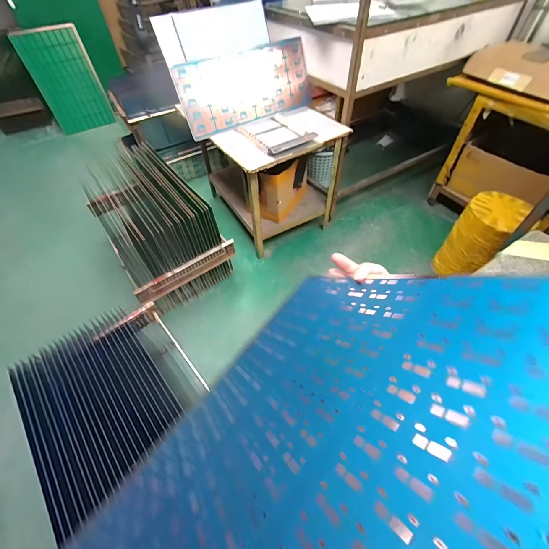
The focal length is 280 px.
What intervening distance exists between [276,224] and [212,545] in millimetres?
1135

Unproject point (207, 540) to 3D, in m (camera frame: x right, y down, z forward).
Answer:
(-0.046, 0.182, 0.193)

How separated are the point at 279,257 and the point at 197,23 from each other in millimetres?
931

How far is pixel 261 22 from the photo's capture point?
1086mm

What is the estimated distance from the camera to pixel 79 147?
1.99 meters

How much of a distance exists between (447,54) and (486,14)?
0.547ft

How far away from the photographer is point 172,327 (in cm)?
112.9

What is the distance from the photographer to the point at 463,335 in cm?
17.9

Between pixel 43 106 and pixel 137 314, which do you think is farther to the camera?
pixel 43 106

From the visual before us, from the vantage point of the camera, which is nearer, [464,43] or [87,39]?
[464,43]

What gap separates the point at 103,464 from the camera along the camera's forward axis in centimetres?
58.8

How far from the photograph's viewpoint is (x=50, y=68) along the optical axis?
1.85 metres

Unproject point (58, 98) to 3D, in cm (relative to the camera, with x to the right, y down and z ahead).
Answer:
(-148.8, -121.4, 194.7)

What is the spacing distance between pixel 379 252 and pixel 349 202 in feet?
1.24

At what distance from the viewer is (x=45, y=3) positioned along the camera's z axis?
1.77 m

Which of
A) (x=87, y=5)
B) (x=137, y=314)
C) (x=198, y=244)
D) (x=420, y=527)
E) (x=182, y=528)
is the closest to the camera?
(x=420, y=527)

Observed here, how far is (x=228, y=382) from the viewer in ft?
1.10

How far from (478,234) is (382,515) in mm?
1116

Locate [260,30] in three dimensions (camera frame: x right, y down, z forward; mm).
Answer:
(-54, -946, 1097)

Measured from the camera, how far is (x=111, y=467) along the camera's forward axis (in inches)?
22.87

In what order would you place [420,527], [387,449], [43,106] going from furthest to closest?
1. [43,106]
2. [387,449]
3. [420,527]

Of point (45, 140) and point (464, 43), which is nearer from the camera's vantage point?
point (464, 43)

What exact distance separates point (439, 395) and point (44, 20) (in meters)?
2.84
